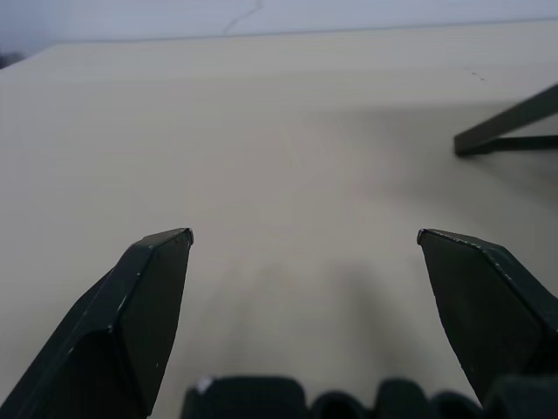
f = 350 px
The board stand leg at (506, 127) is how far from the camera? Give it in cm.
18.0 centimeters

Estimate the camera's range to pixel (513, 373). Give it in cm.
6.4 centimeters

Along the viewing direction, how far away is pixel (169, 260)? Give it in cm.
8.3 centimeters

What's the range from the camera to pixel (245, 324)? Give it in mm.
125 millimeters

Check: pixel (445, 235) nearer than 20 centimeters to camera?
yes

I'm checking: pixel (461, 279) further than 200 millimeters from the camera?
no

